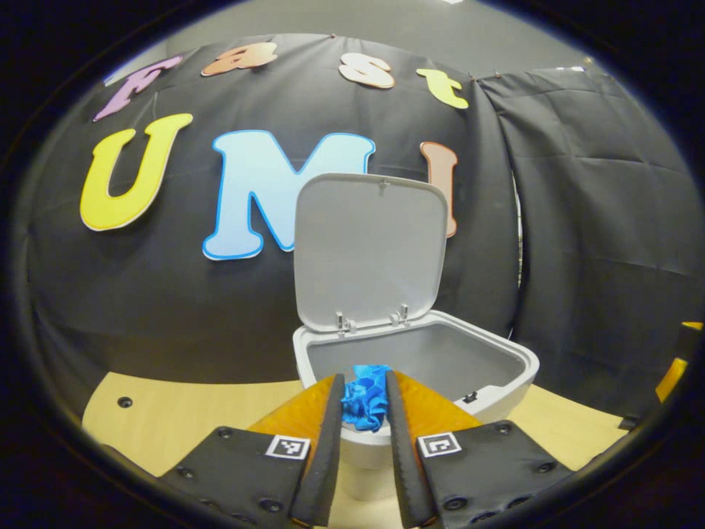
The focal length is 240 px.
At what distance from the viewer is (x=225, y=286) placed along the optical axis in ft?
1.541

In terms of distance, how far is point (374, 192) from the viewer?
29.0 cm

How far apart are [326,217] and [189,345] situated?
507 millimetres

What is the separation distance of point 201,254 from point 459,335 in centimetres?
52.3

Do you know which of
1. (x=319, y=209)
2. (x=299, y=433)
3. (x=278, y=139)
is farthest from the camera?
(x=278, y=139)

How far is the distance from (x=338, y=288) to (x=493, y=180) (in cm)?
85.8

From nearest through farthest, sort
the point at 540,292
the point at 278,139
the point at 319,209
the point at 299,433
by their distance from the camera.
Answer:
1. the point at 299,433
2. the point at 319,209
3. the point at 278,139
4. the point at 540,292

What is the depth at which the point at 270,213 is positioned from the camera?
482 millimetres

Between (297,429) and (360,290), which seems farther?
(360,290)

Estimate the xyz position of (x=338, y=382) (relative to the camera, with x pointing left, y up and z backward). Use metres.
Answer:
(0.009, -0.080, -0.124)

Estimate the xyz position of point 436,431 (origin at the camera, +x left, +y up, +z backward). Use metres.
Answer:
(-0.032, -0.073, -0.065)

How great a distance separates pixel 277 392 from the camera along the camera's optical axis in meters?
0.484

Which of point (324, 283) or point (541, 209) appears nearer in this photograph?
point (324, 283)

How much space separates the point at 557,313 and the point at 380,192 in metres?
0.804

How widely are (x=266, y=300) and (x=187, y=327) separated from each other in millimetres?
221

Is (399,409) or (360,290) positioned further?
(360,290)

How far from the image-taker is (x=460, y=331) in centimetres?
27.4

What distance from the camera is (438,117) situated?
0.659m

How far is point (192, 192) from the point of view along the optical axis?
0.420 m

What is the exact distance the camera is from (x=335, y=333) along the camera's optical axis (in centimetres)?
28.6

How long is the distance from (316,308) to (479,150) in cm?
93.6

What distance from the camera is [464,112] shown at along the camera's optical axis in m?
0.715

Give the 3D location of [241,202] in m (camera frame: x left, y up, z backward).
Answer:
(0.242, 0.154, -0.456)
